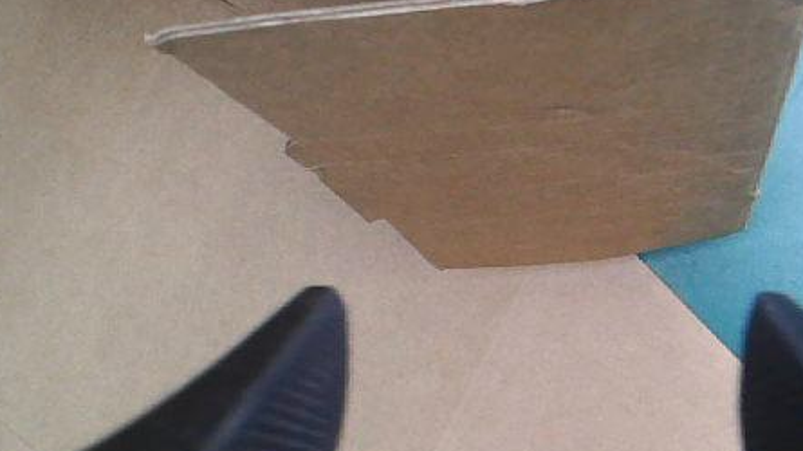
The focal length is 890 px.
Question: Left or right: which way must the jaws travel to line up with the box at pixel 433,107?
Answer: My answer: left.

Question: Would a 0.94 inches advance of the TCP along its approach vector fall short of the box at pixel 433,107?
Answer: yes

